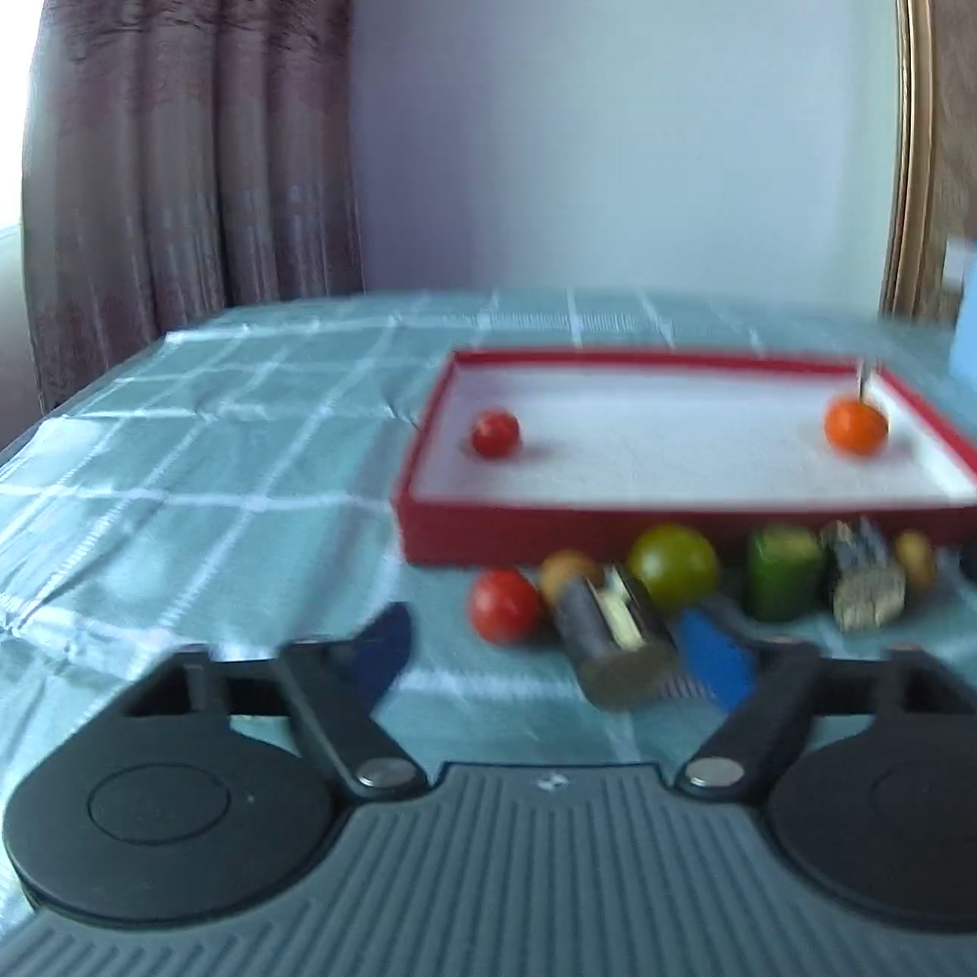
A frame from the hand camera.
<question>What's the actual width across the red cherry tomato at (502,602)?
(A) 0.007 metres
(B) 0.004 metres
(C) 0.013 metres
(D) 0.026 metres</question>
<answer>(D) 0.026 metres</answer>
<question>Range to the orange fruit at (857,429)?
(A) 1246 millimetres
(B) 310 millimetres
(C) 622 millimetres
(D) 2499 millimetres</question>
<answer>(B) 310 millimetres</answer>
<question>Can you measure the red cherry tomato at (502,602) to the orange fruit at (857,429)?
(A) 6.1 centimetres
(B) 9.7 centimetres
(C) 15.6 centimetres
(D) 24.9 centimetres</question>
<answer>(D) 24.9 centimetres</answer>
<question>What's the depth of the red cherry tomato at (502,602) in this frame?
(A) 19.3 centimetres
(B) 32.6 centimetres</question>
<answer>(A) 19.3 centimetres</answer>
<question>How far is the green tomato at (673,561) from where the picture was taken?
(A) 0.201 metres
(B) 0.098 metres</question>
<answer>(A) 0.201 metres</answer>
